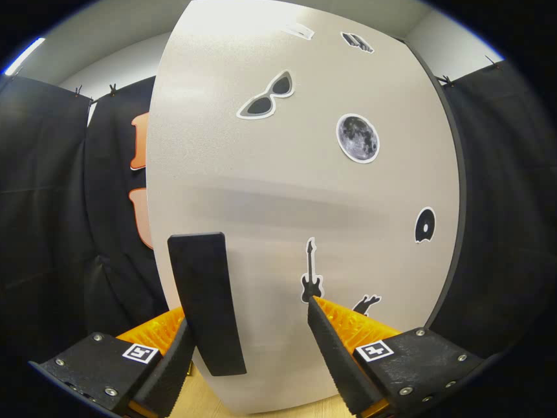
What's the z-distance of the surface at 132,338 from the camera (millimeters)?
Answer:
73 millimeters
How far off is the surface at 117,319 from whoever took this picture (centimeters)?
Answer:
66.6 centimeters
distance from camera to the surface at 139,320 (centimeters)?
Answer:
75.2 centimeters
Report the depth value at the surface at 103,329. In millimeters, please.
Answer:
568 millimeters
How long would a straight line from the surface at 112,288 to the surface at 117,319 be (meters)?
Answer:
0.190 meters
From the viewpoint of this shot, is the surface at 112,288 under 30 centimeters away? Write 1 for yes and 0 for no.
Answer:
0
